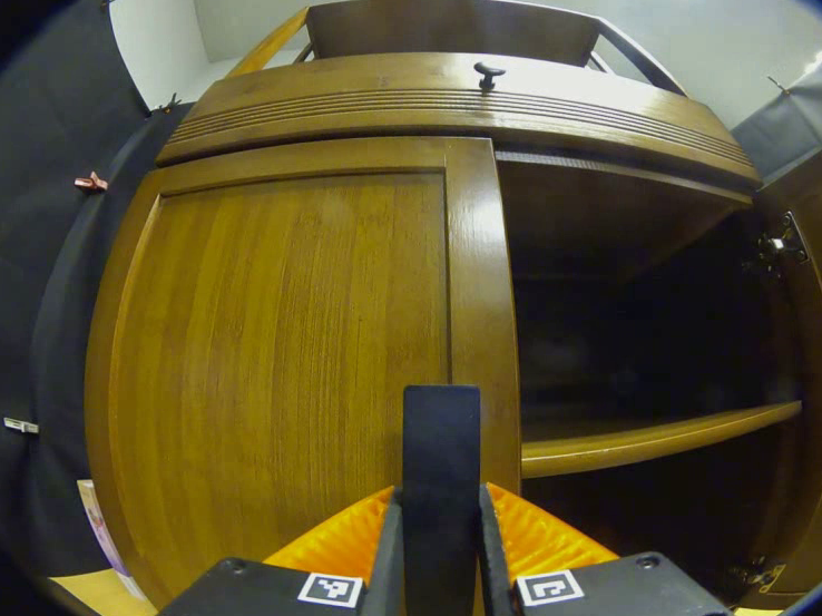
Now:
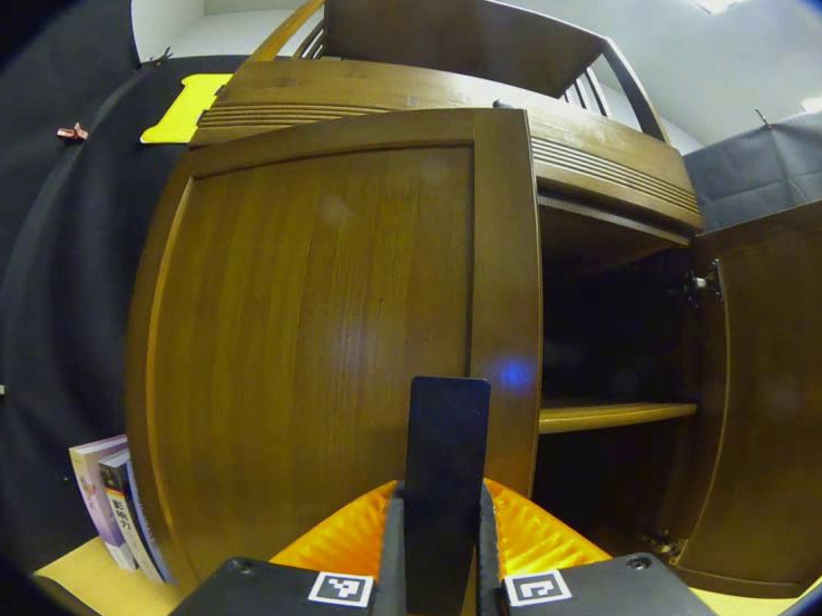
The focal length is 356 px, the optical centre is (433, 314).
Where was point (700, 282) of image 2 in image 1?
[777, 244]
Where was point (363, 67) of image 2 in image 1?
[334, 62]
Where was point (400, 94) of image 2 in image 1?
[371, 76]
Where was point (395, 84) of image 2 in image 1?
[367, 69]
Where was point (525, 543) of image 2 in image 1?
on the gripper
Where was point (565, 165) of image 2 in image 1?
[582, 119]
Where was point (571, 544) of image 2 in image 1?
on the gripper
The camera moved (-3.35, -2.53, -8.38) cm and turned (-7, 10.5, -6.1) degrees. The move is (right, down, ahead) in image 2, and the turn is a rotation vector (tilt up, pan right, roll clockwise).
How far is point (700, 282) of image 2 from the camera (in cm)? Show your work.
In image 1: (777, 244)
Lens distortion: too large to triangulate
Depth by eye ≈ 32.8 cm
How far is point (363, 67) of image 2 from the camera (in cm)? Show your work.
In image 1: (334, 62)
Lens distortion: too large to triangulate
Depth by eye ≈ 28.5 cm
